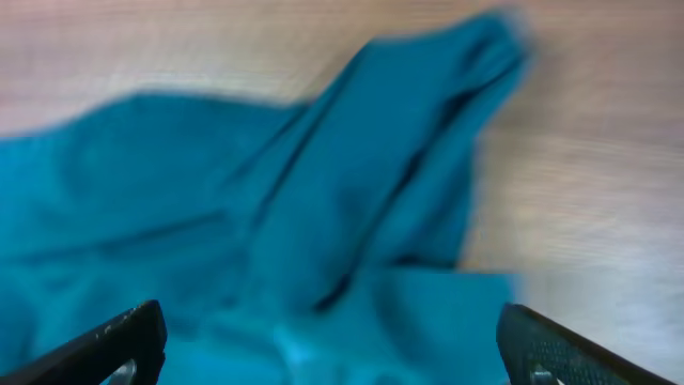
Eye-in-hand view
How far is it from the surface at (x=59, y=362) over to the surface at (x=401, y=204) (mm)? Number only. 147
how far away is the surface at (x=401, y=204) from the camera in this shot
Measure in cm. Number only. 18.0
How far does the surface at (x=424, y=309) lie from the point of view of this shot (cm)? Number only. 19.9
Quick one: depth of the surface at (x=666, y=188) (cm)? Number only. 17.9
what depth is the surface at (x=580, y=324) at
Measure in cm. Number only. 18.7
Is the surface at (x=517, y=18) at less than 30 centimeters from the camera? Yes.
